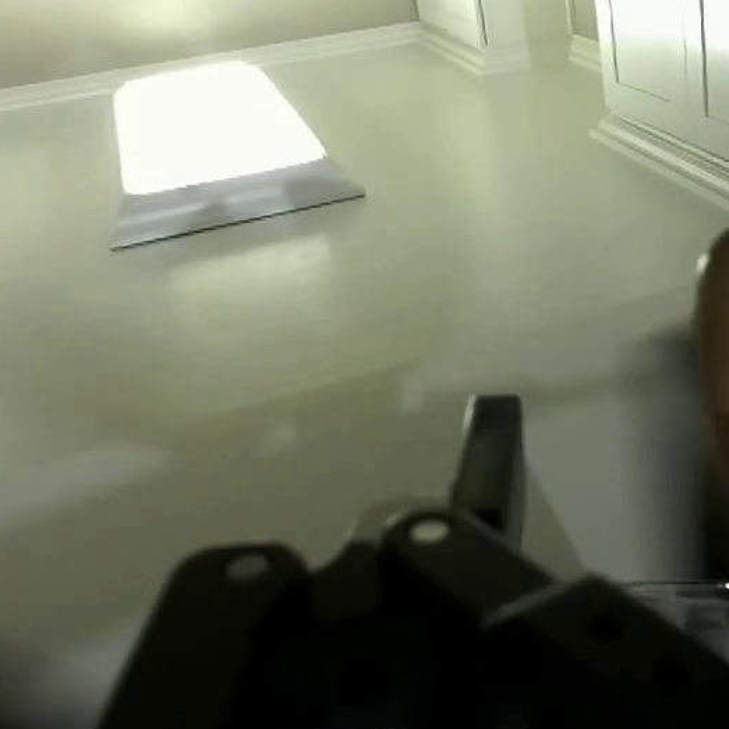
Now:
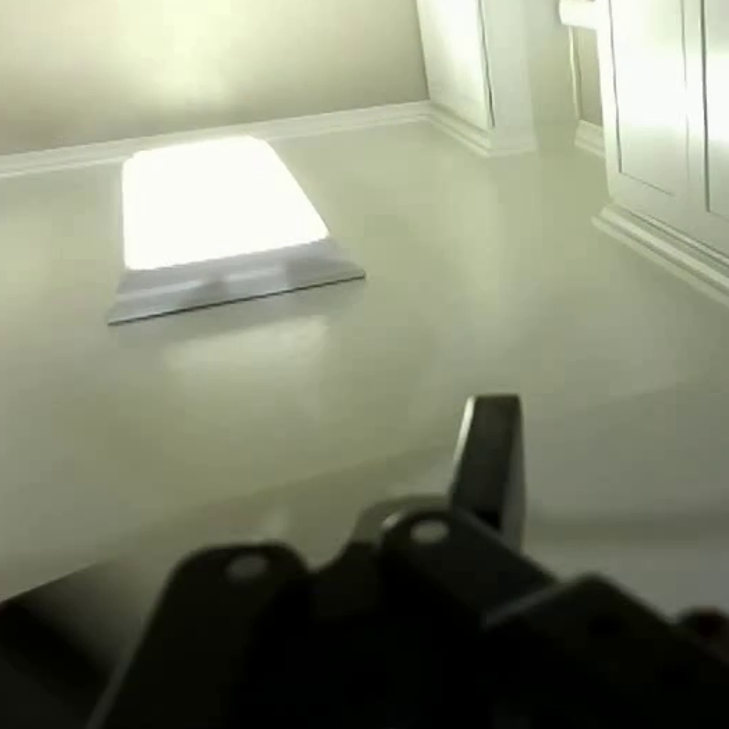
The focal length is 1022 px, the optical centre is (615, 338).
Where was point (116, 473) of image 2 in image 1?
[128, 390]
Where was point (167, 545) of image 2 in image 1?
[183, 456]
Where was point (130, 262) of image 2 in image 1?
[128, 188]
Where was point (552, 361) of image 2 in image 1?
[553, 271]
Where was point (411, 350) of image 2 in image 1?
[414, 265]
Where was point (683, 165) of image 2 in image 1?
[681, 71]
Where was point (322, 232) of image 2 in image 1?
[320, 152]
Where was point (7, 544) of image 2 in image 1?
[26, 460]
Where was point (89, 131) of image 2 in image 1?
[79, 63]
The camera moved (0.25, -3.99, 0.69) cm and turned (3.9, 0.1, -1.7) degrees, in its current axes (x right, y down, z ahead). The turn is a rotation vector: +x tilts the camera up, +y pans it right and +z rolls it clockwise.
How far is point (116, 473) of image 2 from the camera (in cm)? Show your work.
Same point in image 1: (128, 390)
Lens distortion: small
Corrected for the turn = (128, 390) rotated by (-3.9, -0.1, 1.7) degrees = (121, 446)
Shift in y = 446 - 473 = -27 px
Pixels from centre = 446 - 338 = 108 px
Depth = (focal length · move down - pixels from centre · move ahead) / shift = (1022 · (-3.99) - 108 · 0.69) / (-27) = (-4077.78 - 74.52) / (-27) = -4152.3 / (-27) = 153.8 cm
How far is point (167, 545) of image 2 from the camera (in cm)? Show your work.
Same point in image 1: (183, 456)
Lens distortion: small
Corrected for the turn = (183, 456) rotated by (-3.9, -0.1, 1.7) degrees = (172, 514)
Shift in y = 514 - 545 = -31 px
Pixels from centre = 514 - 338 = 176 px
Depth = (focal length · move down - pixels from centre · move ahead) / shift = (1022 · (-3.99) - 176 · 0.69) / (-31) = (-4077.78 - 121.44) / (-31) = -4199.22 / (-31) = 135.5 cm
